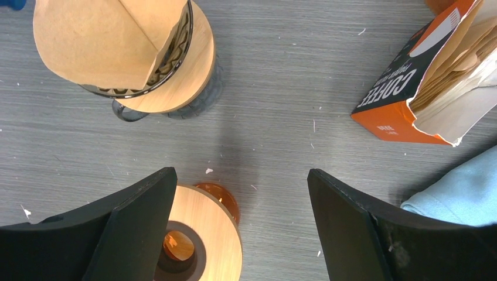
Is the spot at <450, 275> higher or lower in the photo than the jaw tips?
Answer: lower
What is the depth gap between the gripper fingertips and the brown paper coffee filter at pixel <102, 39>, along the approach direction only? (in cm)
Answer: 11.6 cm
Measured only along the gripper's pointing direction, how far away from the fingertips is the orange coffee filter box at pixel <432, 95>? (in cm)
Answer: 10.8 cm
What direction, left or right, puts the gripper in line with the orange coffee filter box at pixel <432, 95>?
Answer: right
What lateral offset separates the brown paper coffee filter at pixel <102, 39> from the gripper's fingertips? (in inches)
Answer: left 4.5 in
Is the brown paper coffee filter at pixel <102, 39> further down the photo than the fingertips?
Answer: no
